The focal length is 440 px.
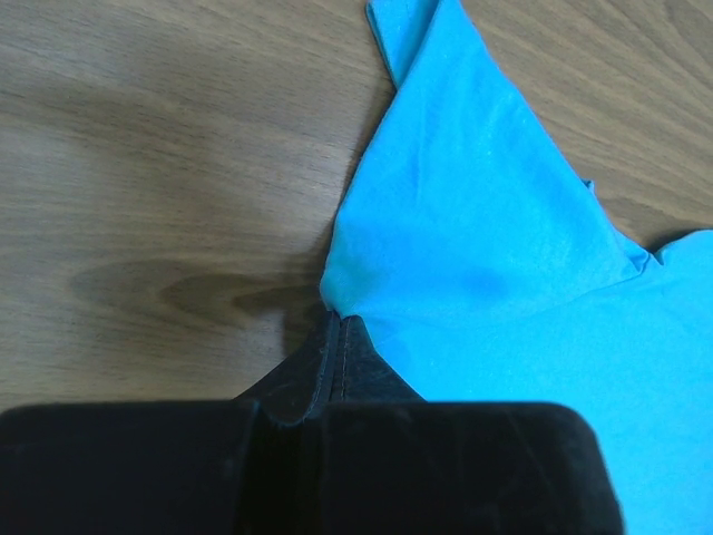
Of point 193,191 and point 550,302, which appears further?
point 550,302

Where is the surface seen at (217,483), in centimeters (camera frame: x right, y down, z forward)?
(-1.0, 1.5, 3.1)

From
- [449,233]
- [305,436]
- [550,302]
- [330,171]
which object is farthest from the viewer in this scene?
[550,302]

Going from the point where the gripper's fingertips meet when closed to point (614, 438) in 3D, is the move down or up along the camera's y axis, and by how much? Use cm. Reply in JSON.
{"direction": "down", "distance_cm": 9.0}

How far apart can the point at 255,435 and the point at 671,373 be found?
0.332 meters

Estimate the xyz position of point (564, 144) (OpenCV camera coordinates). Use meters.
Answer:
(0.093, -0.059, 0.198)

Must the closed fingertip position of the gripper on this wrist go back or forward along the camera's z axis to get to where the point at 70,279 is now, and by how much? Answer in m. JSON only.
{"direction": "back", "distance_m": 0.019}

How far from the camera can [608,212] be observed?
223 mm

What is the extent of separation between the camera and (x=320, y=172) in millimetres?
154

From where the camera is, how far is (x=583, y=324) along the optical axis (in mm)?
235

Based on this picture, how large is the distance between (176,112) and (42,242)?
0.054 m

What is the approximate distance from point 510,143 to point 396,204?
0.183 feet

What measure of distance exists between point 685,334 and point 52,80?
0.349 m

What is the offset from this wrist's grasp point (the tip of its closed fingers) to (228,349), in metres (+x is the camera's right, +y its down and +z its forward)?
(-0.042, 0.011, 0.008)

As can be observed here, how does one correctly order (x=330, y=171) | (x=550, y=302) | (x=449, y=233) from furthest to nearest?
(x=550, y=302) > (x=449, y=233) > (x=330, y=171)

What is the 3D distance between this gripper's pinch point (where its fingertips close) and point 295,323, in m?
0.025

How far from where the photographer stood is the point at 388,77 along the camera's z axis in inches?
6.09

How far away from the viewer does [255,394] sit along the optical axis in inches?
3.17

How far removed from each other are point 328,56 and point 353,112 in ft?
0.064

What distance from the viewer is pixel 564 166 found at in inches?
7.41

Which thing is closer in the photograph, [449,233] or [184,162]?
[184,162]

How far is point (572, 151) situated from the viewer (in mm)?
201

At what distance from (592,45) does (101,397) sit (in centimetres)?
23.9

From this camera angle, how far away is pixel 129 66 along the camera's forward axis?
12.2 centimetres

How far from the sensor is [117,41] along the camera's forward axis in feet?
0.391

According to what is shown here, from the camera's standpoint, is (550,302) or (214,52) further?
(550,302)

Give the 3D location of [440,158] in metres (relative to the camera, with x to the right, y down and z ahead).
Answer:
(0.031, -0.044, 0.167)
